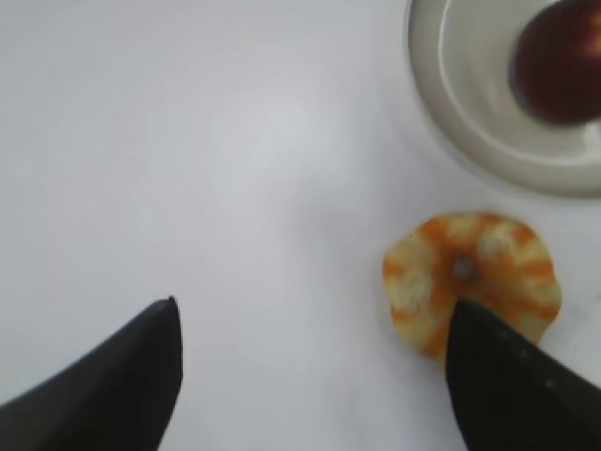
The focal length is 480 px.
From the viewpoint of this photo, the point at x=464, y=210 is 32.6 cm away.
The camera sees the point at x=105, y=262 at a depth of 34.2 cm.
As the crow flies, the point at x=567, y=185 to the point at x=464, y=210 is 6.5 cm.
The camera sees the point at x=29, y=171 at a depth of 33.7 cm.
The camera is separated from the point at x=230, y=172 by 33.0 cm.
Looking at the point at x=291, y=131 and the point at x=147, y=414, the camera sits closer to the point at x=147, y=414.
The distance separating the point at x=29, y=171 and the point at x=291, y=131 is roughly 18.3 cm.
